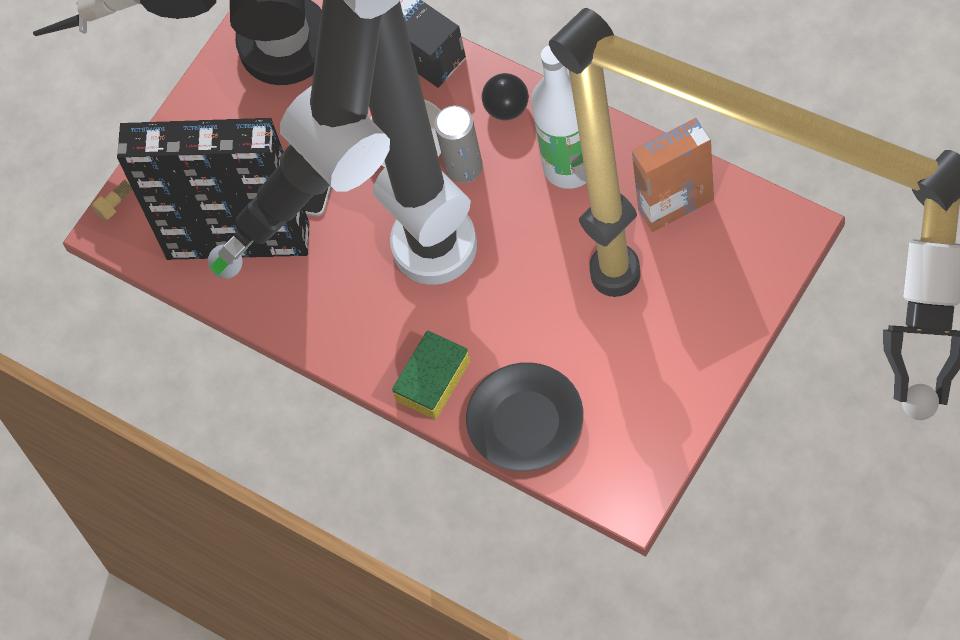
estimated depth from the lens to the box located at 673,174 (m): 3.4
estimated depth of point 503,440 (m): 3.4
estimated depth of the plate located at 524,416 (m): 3.5
